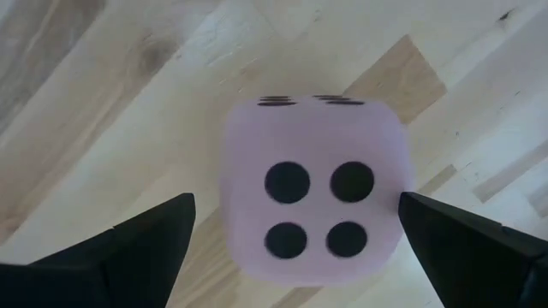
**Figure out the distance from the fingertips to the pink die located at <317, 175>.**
roughly 1.4 centimetres

